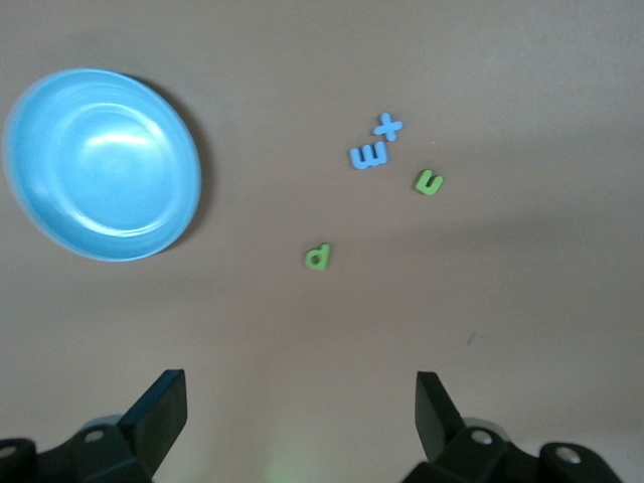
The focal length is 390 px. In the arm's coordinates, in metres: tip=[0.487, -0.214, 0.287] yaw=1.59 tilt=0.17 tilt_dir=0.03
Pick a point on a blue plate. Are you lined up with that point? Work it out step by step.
Blue plate: pixel (102, 160)
Spot straight below the gripper: (314, 233)
Offset right in the image ≈ -0.228 m
Offset up in the image ≈ 0.088 m
Image right, in the arm's axes = (cos(yaw), sin(yaw)) = (cos(1.59), sin(1.59)) = (-0.019, 1.000)
Image up, in the arm's axes = (-sin(yaw), cos(yaw)) = (-1.000, -0.019)
Move = offset right × image right + offset up × image up = -0.228 × (-0.019, 1.000) + 0.088 × (-1.000, -0.019) = (-0.084, -0.230) m
Target = tip + move = (0.487, -0.214) + (-0.084, -0.230) = (0.403, -0.444) m
Length of the move = √((-0.084)² + (-0.230)²) = 0.245 m
Lined up (within 0.02 m)? 0.245 ≥ 0.02, so no
